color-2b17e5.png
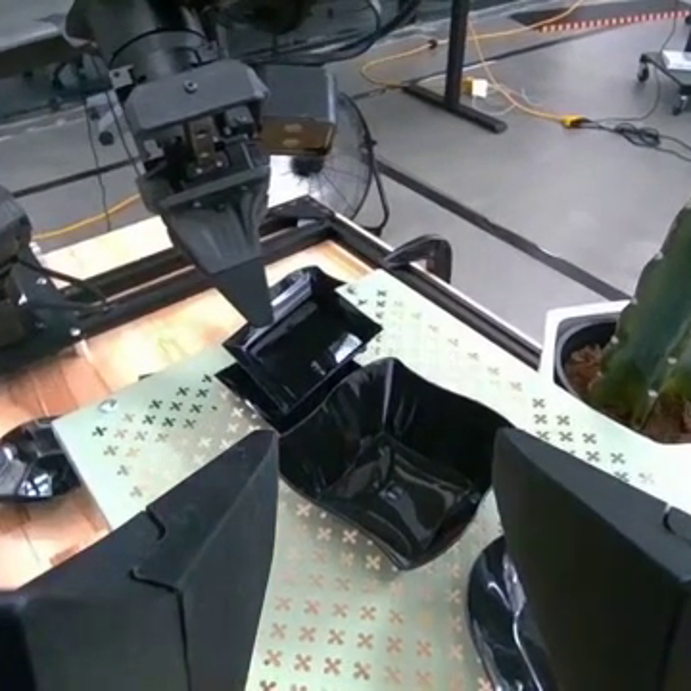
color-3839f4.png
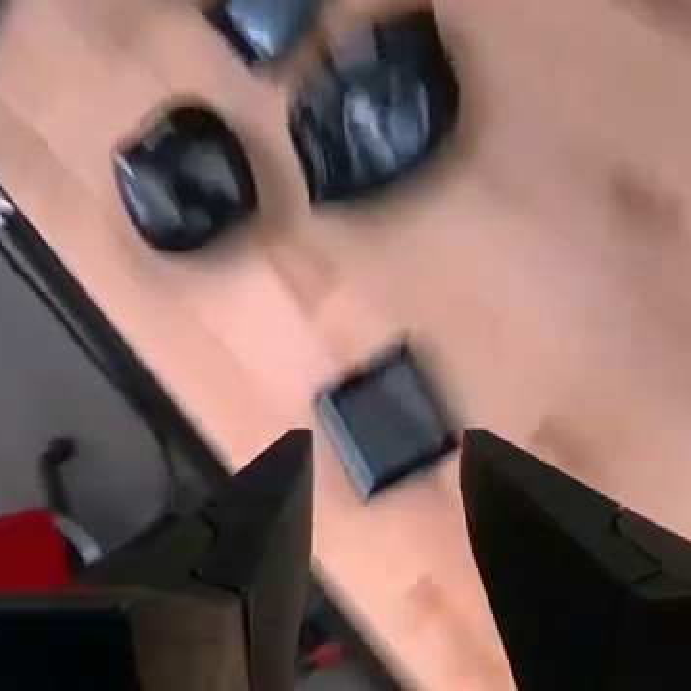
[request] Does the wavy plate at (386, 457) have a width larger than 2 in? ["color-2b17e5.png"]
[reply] Yep
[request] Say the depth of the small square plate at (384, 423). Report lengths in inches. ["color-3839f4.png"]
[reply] I'd say 13 in.
